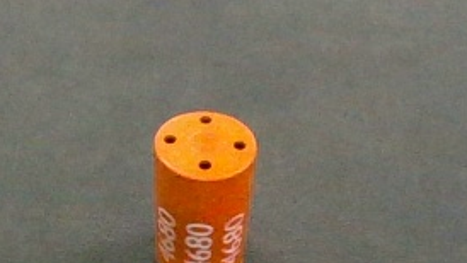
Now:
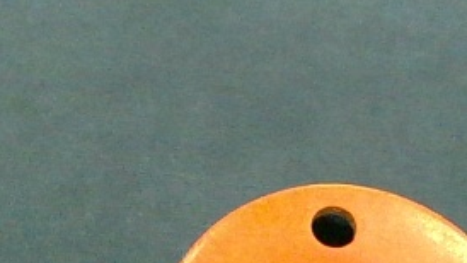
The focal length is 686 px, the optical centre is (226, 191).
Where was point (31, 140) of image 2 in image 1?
[54, 99]
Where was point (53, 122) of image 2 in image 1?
[73, 85]
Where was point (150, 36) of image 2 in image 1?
[160, 21]
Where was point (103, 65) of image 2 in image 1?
[118, 42]
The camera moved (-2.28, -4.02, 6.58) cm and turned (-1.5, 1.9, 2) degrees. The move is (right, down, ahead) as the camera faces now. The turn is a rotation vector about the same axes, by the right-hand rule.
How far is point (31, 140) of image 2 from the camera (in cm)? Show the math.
Same point in image 1: (54, 99)
Lens distortion: small
Corrected for the turn = (54, 99) rotated by (1.5, -1.9, -2) degrees = (25, 86)
Shift in y = 86 − 140 = -54 px
Pixels from centre = 86 − 191 = -105 px
Depth = (focal length × move down − pixels from centre × move ahead) ÷ shift = (686 × (-4.02) − (-105) × 6.58) ÷ (-54) = (-2757.72 − (-690.9)) ÷ (-54) = -2066.82 ÷ (-54) = 38.3 cm
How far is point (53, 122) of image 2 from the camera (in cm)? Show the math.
Same point in image 1: (73, 85)
Lens distortion: small
Corrected for the turn = (73, 85) rotated by (1.5, -1.9, -2) degrees = (44, 71)
Shift in y = 71 − 122 = -51 px
Pixels from centre = 71 − 191 = -120 px
Depth = (focal length × move down − pixels from centre × move ahead) ÷ shift = (686 × (-4.02) − (-120) × 6.58) ÷ (-51) = (-2757.72 − (-789.6)) ÷ (-51) = -1968.12 ÷ (-51) = 38.6 cm
